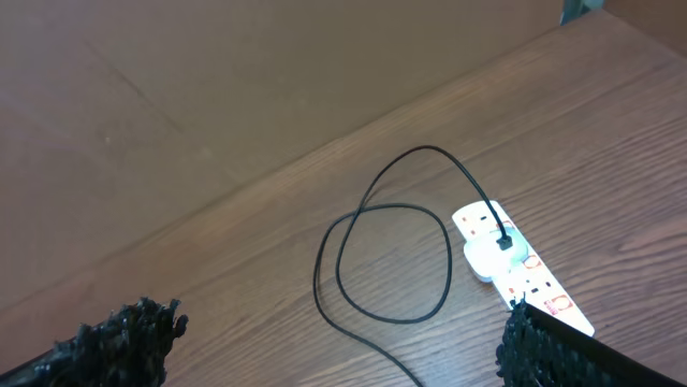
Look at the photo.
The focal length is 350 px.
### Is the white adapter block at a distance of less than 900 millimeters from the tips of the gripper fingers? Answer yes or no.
yes

